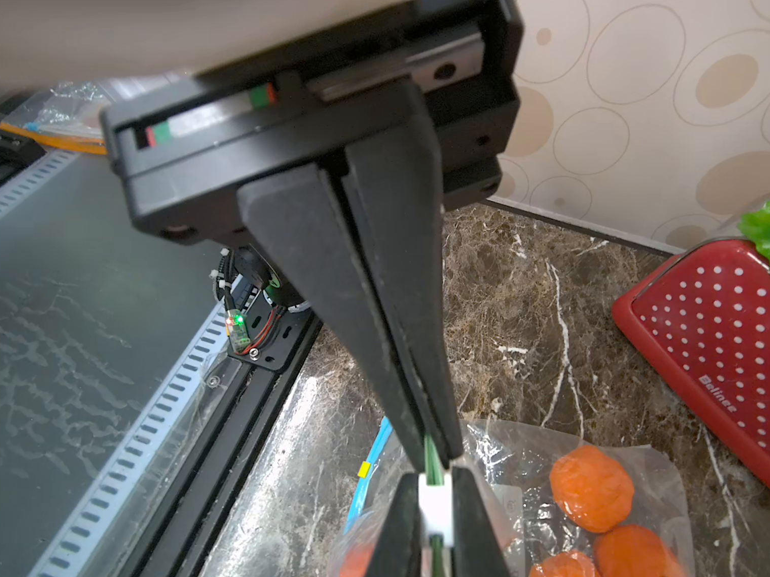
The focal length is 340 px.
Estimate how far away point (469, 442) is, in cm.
37.5
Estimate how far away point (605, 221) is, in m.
0.61
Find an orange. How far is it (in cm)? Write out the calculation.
Pixel: (593, 489)
Edge pixels: (565, 513), (619, 464)
Apparent size = √((619 - 565)² + (513 - 464)²) = 73 px
True size ≈ 6.9 cm
Depth = focal length · true size / apparent size = 340 · 6.9 / 73 = 32.1 cm
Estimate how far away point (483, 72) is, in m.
0.09
